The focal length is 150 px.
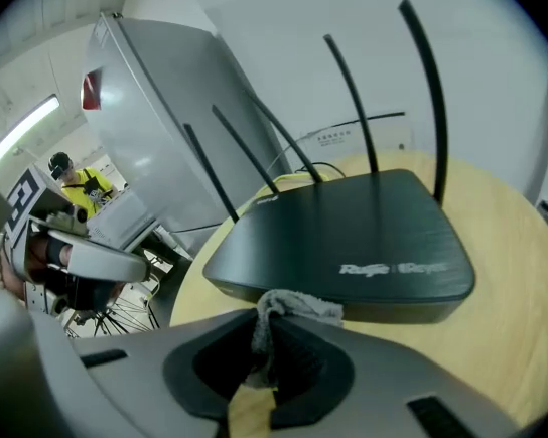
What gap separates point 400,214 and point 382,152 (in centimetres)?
32.7

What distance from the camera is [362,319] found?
9.3 cm

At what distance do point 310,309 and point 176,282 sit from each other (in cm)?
83.2

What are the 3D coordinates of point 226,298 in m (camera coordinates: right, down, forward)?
(-0.062, 0.104, 0.178)

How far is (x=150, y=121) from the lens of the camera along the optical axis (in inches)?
11.59

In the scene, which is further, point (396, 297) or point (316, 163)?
point (316, 163)

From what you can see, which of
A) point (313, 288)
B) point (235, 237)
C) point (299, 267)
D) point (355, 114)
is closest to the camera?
point (313, 288)

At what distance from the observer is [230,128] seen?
22.7 cm

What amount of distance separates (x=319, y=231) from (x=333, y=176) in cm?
22.6

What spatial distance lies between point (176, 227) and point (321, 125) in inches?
27.61

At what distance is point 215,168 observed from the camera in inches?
17.37

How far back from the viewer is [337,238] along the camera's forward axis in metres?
0.127

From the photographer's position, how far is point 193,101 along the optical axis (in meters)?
0.383

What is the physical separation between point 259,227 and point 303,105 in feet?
1.438

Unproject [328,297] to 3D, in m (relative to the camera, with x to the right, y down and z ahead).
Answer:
(0.041, 0.057, 0.101)

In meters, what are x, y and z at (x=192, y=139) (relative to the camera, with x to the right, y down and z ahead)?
(-0.121, -0.123, 0.201)

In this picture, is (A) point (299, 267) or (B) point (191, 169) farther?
(B) point (191, 169)

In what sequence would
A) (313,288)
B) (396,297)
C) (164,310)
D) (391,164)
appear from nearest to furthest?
(396,297) < (313,288) < (391,164) < (164,310)

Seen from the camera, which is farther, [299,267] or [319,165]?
[319,165]

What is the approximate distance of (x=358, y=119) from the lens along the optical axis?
0.364 metres

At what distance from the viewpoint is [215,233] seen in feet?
1.168

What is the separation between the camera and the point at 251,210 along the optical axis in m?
0.250

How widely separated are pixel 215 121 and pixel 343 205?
0.523 metres
